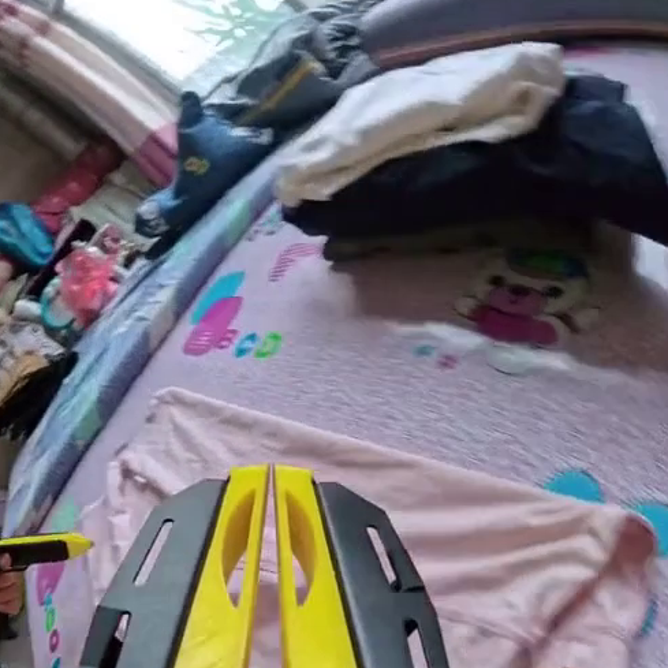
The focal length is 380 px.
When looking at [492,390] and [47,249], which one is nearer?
[492,390]

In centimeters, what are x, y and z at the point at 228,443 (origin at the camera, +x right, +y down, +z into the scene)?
(-10.9, 11.0, 37.9)

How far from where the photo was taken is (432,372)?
0.997 feet

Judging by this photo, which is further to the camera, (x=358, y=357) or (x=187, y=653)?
(x=358, y=357)

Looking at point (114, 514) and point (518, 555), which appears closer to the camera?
point (518, 555)

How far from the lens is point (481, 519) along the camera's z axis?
0.20 metres

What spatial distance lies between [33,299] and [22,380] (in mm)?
735

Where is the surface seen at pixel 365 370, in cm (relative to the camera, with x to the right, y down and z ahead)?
(2.8, 3.1, 34.5)

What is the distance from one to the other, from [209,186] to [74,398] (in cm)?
64.7

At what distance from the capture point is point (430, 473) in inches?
9.39

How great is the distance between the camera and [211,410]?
0.44 m

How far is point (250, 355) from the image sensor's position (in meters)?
0.48

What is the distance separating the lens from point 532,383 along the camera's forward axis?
25.1 centimetres

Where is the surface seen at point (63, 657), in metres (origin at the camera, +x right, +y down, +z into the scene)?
(-0.339, 0.387, 0.281)

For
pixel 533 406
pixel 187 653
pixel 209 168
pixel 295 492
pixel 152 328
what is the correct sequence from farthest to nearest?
pixel 209 168, pixel 152 328, pixel 533 406, pixel 295 492, pixel 187 653

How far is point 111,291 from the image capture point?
132.1cm

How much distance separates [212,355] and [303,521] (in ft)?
1.61

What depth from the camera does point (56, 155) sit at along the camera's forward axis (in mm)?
2139

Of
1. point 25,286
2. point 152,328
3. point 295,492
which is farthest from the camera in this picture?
point 25,286

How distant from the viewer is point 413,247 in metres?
0.41

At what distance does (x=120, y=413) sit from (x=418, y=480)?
2.017 feet

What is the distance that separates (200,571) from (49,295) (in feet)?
5.69

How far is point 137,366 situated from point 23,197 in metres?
2.26
